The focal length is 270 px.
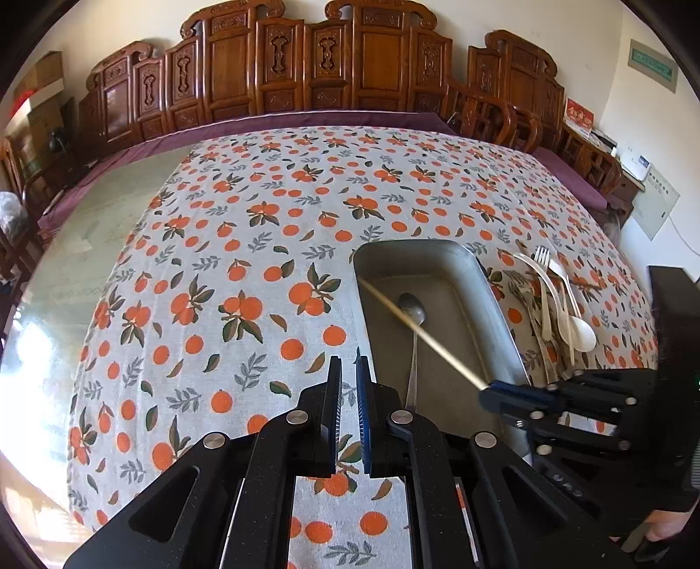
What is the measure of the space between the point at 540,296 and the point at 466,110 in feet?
3.204

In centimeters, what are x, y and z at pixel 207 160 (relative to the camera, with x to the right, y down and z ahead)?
(-30.3, -29.2, 46.1)

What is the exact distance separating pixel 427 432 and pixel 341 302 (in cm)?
20.3

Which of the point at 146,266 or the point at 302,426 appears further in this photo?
the point at 146,266

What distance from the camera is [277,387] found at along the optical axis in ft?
0.702

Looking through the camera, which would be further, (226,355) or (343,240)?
(343,240)

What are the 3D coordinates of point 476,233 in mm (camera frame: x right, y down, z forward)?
(182, -92, 349)

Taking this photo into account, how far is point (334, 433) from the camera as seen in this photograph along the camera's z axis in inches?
2.99

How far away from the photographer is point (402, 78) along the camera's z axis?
3.037 feet

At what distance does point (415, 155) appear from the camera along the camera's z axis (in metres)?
0.488

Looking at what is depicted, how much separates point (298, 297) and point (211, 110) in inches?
50.06

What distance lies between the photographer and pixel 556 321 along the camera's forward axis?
0.875 feet

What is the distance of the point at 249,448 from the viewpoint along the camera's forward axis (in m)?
0.071

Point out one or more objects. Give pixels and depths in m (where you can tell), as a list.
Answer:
- pale wooden chopstick [419, 332]: 0.243 m
- tablecloth [262, 262]: 0.295 m
- grey metal tray [494, 301]: 0.213 m
- glass-topped table [88, 228]

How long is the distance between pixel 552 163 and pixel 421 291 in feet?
4.075

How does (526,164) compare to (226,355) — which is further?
(526,164)

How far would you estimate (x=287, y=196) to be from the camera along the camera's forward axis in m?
0.372

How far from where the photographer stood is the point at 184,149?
51.0 cm
